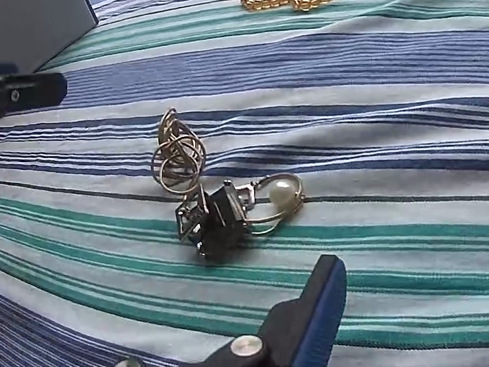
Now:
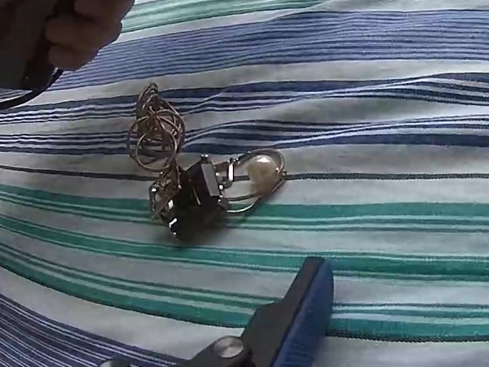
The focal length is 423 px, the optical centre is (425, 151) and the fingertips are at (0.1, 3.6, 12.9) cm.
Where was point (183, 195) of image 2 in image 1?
[209, 218]
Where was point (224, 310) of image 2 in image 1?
[253, 324]
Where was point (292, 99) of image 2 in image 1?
[307, 124]
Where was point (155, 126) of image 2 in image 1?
[177, 150]
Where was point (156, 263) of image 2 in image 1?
[186, 281]
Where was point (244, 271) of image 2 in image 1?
[269, 288]
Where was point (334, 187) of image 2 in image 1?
[349, 209]
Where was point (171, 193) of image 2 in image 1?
[198, 216]
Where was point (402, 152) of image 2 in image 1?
[411, 176]
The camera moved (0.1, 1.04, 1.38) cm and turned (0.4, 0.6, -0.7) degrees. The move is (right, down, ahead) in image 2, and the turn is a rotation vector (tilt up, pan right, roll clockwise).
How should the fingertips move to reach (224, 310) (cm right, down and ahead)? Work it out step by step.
Same point in image 1: (253, 324)
Lens distortion: too large to triangulate
Depth ≈ 11.3 cm
Right of the camera ≈ -6.2 cm
Down from the camera ≈ 4.9 cm
From the fingertips = (right, down, depth) - fingertips = (-6.2, 4.9, 11.3) - (0.1, 3.6, 12.9) = (-6.3, 1.3, -1.6) cm
Between the fingers? no
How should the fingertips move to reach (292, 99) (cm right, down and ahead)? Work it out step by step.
Same point in image 1: (307, 124)
Lens distortion: small
With the camera's turn undone = (307, 124) rotated by (-0.4, -0.6, 0.7) degrees = (303, 125)
Shift in y = 125 - 99 = 26 px
Pixels from centre = 125 - 151 = -26 px
Depth = (focal length * move down - pixels from centre * move ahead) / shift = (423 * 1.04 - (-26) * 1.38) / 26 = (439.92 - (-35.88)) / 26 = 475.8 / 26 = 18.3 cm
Right of the camera ≈ -6.0 cm
Down from the camera ≈ -2.3 cm
From the fingertips = (right, down, depth) - fingertips = (-6.0, -2.3, 18.3) - (0.1, 3.6, 12.9) = (-6.1, -5.9, 5.4) cm
Between the fingers? no
